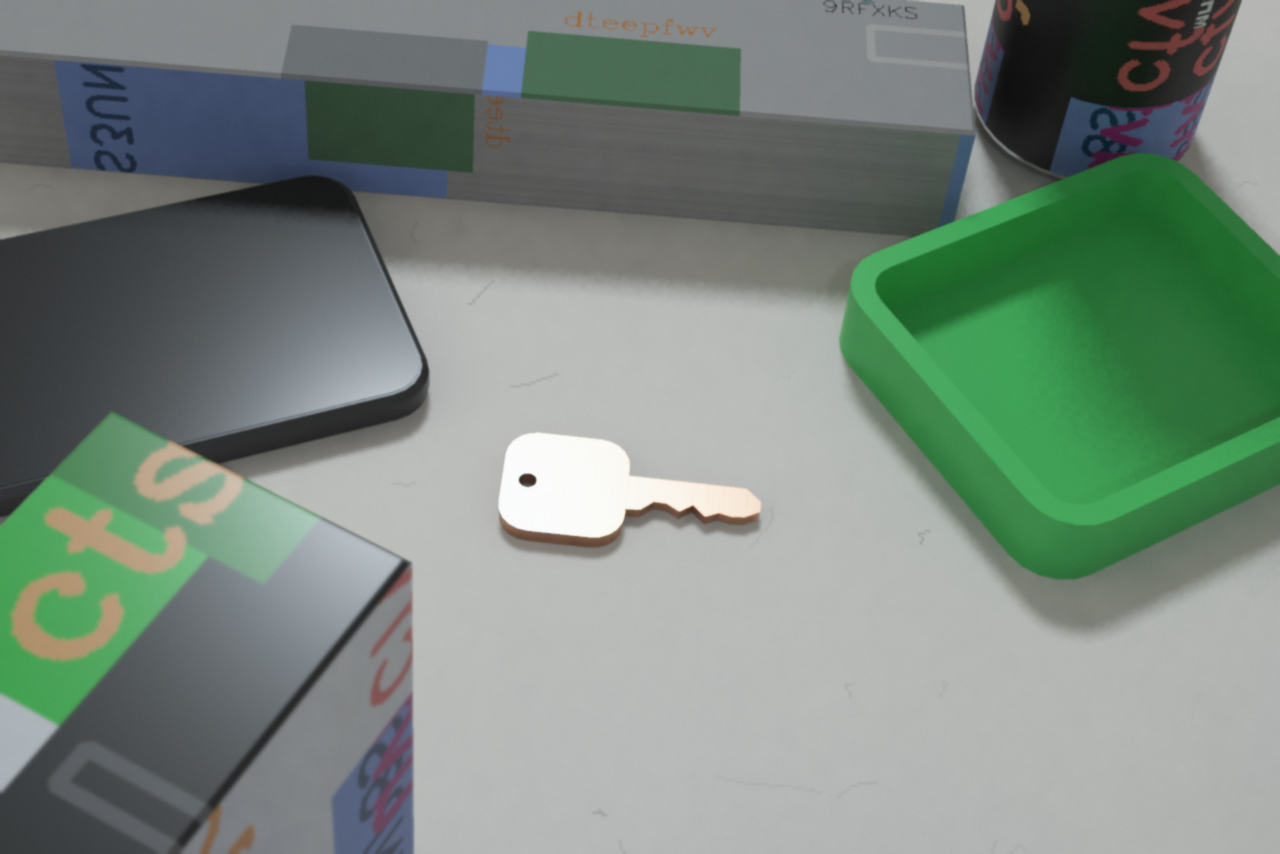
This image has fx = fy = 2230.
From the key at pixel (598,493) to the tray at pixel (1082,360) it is 11.2 cm.
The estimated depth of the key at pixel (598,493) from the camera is 44.6 cm.
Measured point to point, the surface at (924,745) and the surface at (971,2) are 22.2 cm apart.
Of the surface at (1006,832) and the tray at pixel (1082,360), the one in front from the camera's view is the surface at (1006,832).
